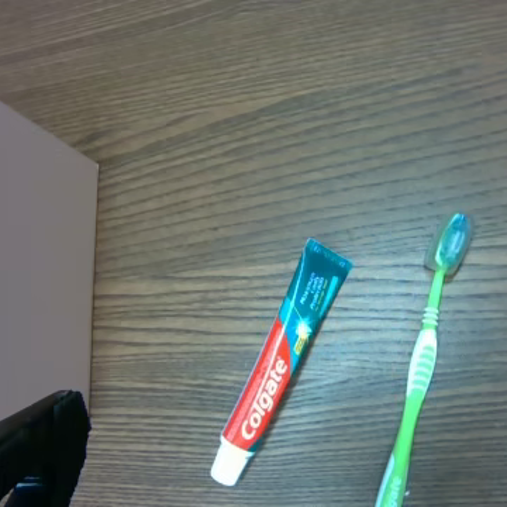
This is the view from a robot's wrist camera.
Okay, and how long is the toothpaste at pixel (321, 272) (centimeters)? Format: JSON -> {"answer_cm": 14.4}
